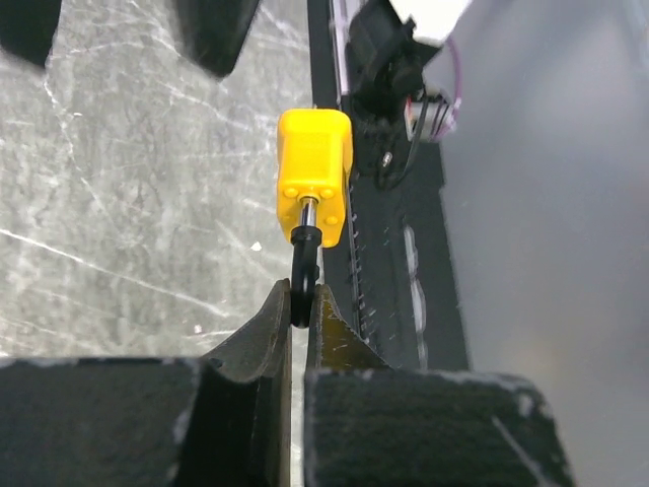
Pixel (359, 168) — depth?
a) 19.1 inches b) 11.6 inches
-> a) 19.1 inches
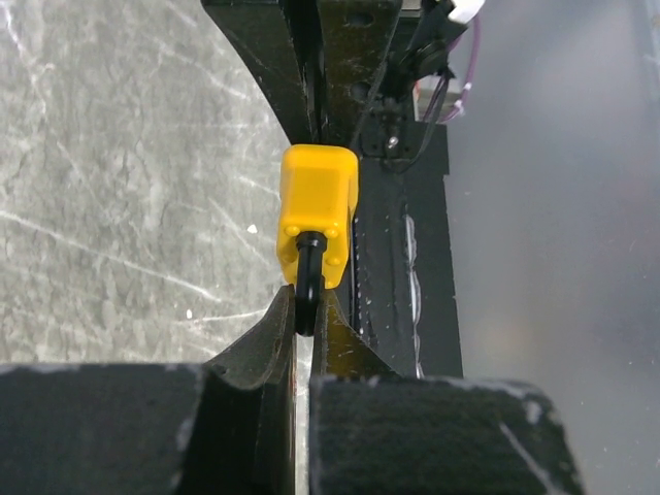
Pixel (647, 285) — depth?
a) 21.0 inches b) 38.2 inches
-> a) 21.0 inches
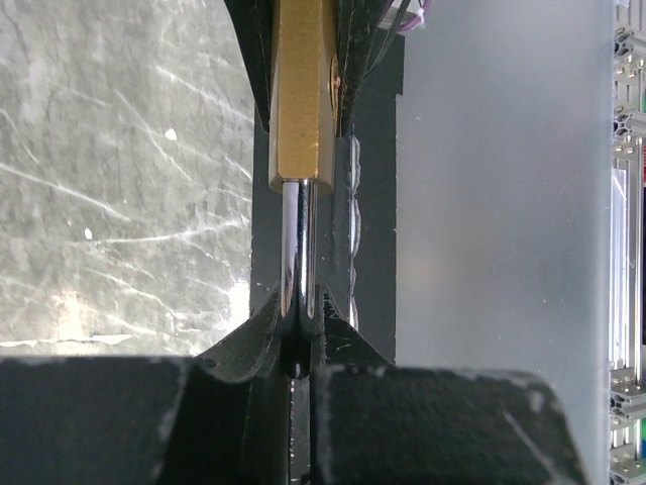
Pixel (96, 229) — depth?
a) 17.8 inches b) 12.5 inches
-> b) 12.5 inches
